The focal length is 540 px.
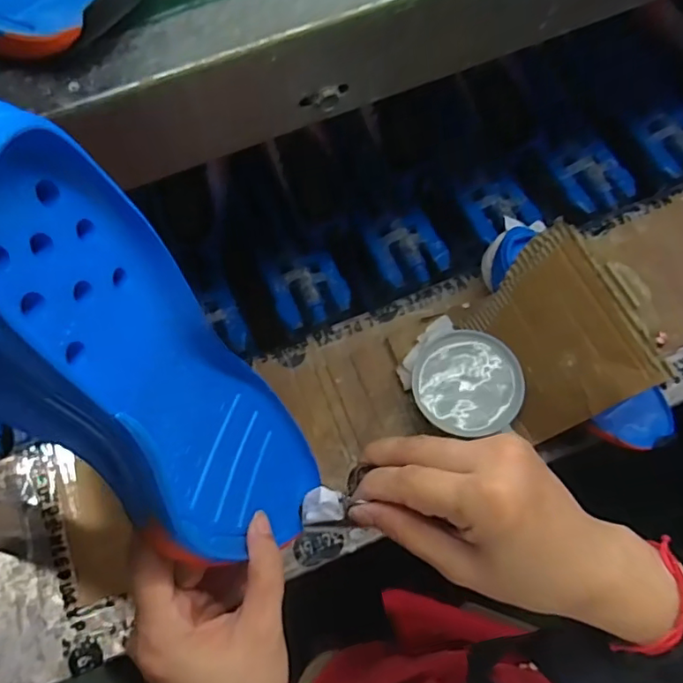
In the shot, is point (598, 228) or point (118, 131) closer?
point (118, 131)

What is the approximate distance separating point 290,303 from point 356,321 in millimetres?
100

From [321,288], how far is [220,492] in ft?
1.488

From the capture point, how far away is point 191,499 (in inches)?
9.74

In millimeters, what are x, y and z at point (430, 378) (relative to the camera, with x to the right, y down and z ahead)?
(91, 37, 556)

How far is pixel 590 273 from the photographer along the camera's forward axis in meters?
0.502

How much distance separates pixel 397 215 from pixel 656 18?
0.487 meters

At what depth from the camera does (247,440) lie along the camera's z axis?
29.5 cm

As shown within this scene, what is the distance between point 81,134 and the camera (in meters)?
0.288

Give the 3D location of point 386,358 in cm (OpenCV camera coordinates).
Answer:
(5.1, 2.0, 62.1)

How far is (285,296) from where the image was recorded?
2.280 feet

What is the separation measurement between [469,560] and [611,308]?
1.096 ft

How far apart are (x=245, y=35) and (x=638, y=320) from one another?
1.295 ft

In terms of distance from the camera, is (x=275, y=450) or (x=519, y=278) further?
(x=519, y=278)

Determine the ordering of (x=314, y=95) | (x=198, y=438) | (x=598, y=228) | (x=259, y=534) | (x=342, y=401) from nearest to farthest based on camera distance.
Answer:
(x=198, y=438)
(x=259, y=534)
(x=314, y=95)
(x=342, y=401)
(x=598, y=228)

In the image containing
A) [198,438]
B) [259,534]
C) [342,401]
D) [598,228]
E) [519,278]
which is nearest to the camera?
[198,438]

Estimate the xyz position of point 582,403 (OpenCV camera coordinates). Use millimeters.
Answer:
(230, 59, 519)

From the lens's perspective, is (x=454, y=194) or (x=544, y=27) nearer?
(x=544, y=27)

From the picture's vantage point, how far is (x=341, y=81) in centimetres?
35.0

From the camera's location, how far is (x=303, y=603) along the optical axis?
42.75 inches

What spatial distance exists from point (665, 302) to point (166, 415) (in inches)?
23.64

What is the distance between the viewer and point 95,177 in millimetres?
184

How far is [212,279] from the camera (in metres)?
0.689
